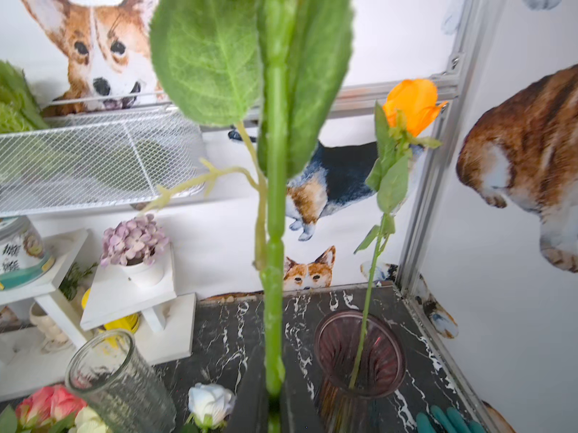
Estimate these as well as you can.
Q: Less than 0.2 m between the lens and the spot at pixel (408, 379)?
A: nope
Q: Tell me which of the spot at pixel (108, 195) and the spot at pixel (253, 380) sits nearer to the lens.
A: the spot at pixel (253, 380)
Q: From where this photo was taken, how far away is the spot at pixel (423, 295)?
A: about 0.596 m
